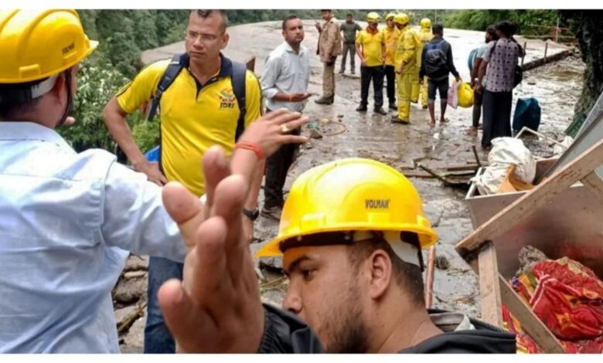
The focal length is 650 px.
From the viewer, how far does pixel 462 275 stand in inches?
220

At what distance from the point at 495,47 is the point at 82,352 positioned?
8.40m

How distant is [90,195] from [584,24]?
29.8 ft

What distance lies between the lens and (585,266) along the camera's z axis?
425 centimetres

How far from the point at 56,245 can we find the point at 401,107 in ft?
32.1

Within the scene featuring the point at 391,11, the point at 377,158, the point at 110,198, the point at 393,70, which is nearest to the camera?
the point at 110,198

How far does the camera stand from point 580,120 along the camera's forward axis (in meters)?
8.53

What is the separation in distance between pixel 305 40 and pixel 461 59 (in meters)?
4.73

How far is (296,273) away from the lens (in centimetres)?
176

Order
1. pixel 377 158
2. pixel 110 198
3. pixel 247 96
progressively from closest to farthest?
pixel 110 198
pixel 247 96
pixel 377 158

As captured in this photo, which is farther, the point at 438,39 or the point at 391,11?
the point at 391,11

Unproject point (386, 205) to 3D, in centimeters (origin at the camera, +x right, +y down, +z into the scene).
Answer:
(24, 7, 182)

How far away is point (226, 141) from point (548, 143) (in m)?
7.31

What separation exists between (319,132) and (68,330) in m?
8.69

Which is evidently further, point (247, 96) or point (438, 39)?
point (438, 39)

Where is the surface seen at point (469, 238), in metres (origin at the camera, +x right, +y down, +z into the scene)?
(0.82, 0.28, 3.18)

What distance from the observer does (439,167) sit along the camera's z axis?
856 centimetres

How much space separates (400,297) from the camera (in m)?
1.72

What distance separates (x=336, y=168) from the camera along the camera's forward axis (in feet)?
6.30

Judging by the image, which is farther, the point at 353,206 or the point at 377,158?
the point at 377,158

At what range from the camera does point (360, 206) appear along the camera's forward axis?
5.90 feet

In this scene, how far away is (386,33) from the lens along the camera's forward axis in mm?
11594

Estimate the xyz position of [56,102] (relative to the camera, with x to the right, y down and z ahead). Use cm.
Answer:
(-65, -21, 172)
